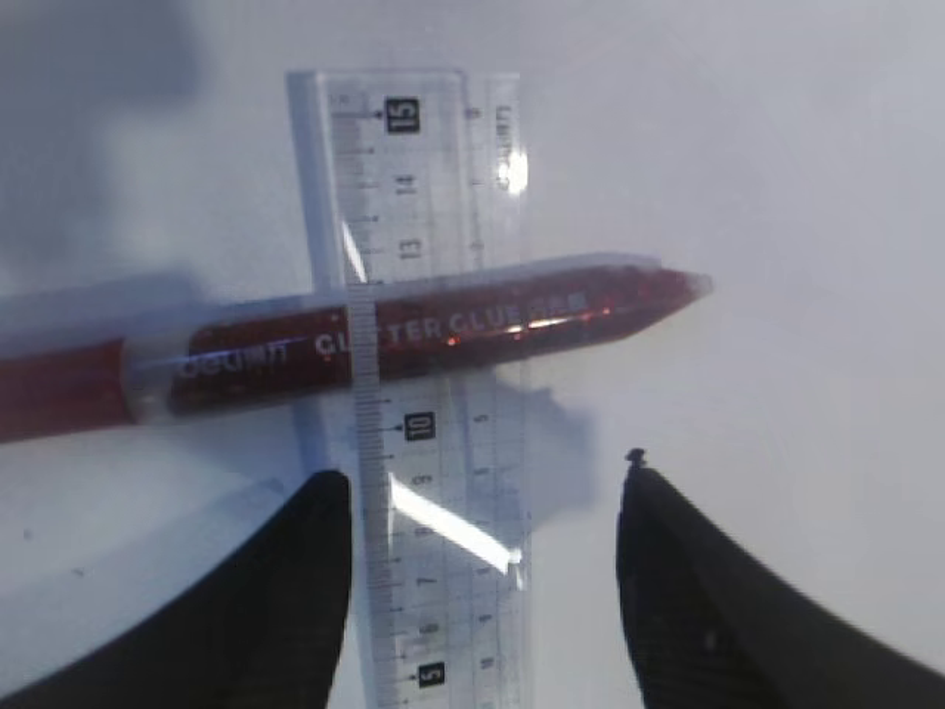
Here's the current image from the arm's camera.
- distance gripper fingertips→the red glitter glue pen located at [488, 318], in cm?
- approximately 3.4 centimetres
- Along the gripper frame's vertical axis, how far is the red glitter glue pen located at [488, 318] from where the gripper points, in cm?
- up by 3.2 centimetres
